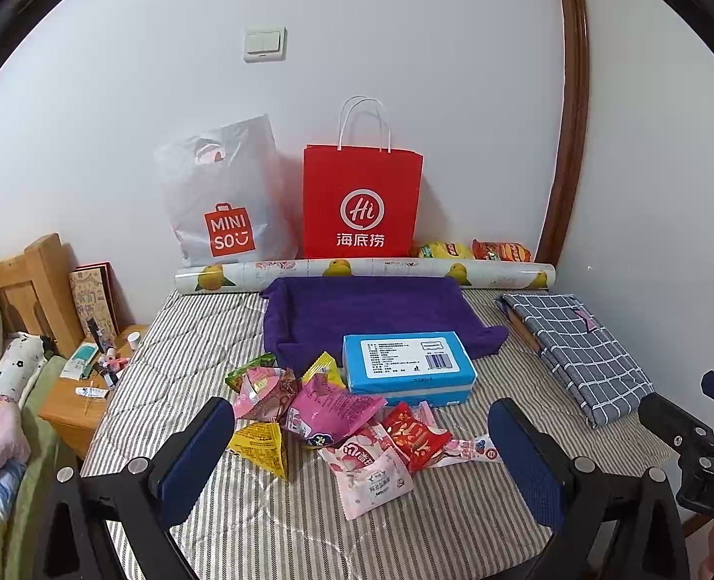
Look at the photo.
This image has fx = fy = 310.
Q: Between the surface at column 359, row 165 and the surface at column 328, row 176, what's the distance (m)? Roughly is fine.
A: 0.06
Q: What's the camera-distance offset of the surface at column 322, row 283 beyond the surface at column 607, row 400 (m)? Roughly is fine.
A: 0.25
Q: does the surface at column 328, row 176 sit further than 1 m away from the lens
A: No.
